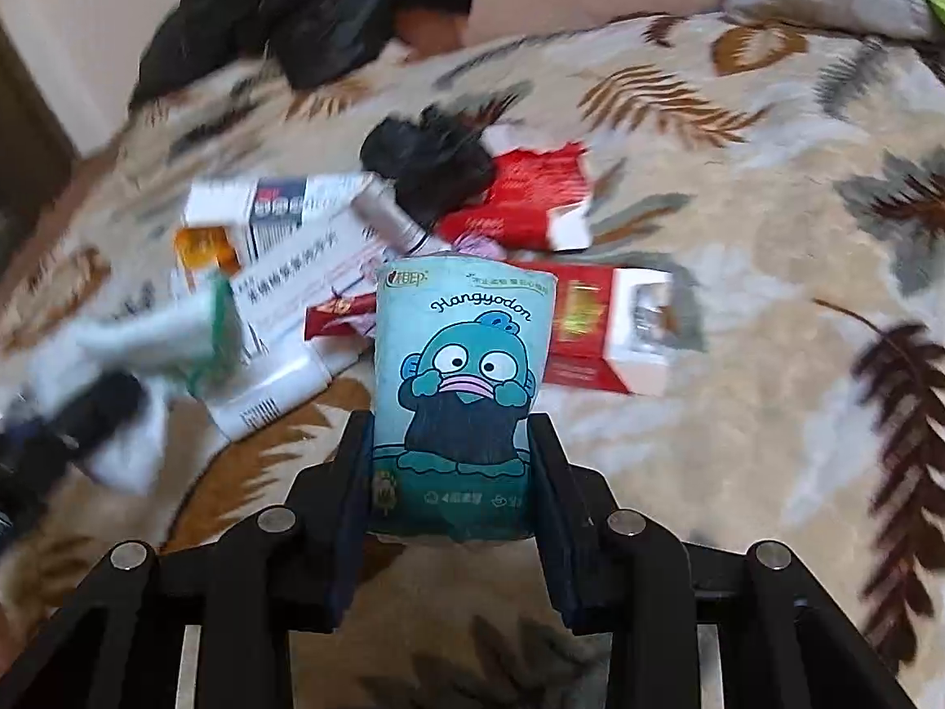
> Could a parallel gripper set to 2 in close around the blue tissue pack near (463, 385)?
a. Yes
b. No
a
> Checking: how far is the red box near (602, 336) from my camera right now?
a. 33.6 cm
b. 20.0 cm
b
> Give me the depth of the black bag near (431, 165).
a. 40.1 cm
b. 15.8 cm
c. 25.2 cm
c
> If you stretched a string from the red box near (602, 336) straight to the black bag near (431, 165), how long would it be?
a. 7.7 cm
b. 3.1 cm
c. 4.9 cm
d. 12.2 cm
d
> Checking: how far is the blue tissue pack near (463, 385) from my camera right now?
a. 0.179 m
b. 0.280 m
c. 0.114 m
c
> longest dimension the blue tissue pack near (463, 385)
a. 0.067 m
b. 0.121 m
a
